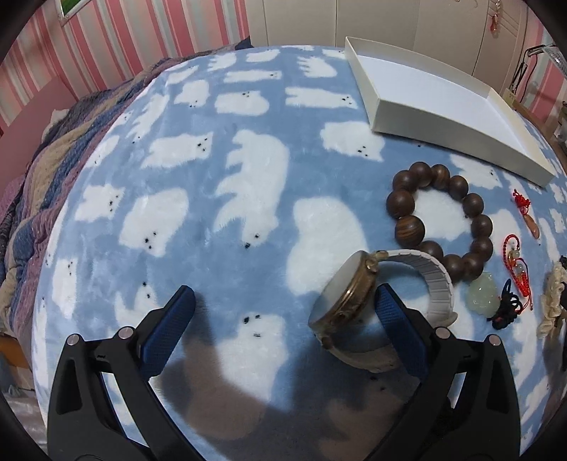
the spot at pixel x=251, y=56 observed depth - 270 millimeters
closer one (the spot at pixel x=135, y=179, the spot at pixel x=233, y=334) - the spot at pixel x=233, y=334
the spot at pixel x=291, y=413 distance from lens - 81 millimeters
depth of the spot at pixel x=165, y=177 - 156 millimeters
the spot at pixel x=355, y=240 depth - 126 millimeters
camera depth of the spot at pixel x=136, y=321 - 104 millimeters
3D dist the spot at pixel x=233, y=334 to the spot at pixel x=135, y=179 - 155 millimeters
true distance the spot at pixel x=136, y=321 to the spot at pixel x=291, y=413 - 104 millimeters
